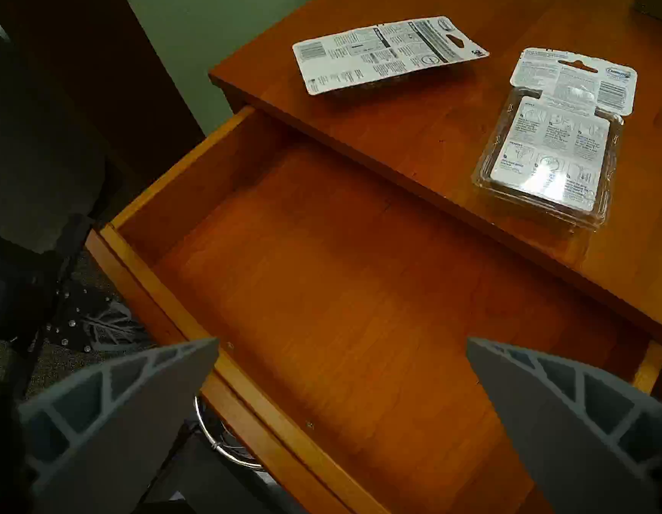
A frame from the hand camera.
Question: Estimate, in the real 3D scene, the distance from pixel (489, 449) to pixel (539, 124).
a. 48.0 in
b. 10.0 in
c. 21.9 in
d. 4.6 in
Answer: b

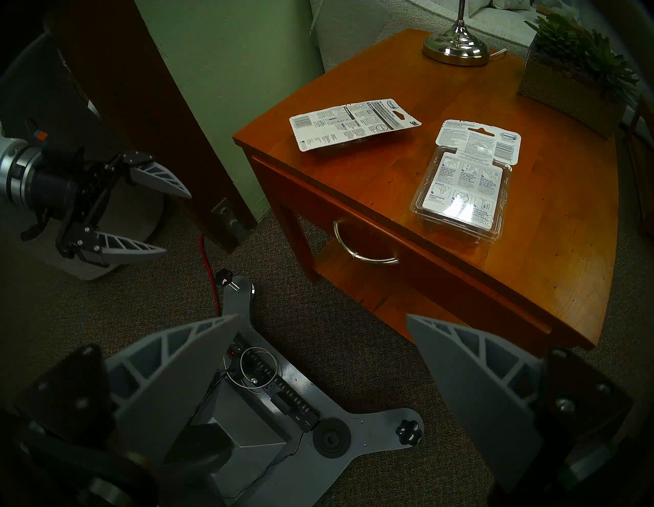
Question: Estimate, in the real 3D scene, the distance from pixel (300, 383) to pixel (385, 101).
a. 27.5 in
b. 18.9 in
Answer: a

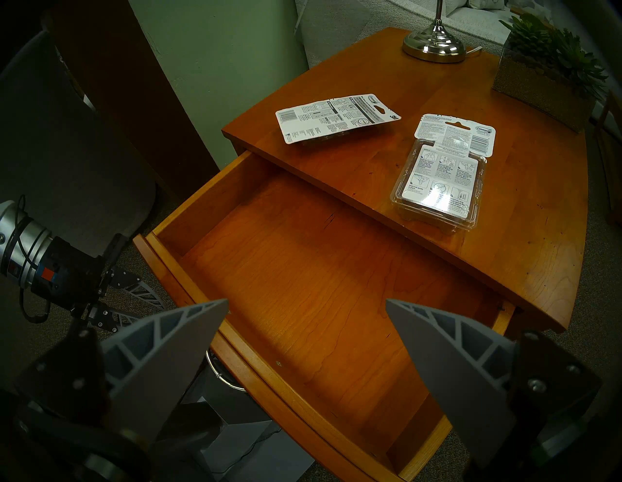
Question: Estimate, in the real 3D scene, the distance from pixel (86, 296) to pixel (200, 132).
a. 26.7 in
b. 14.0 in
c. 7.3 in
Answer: a

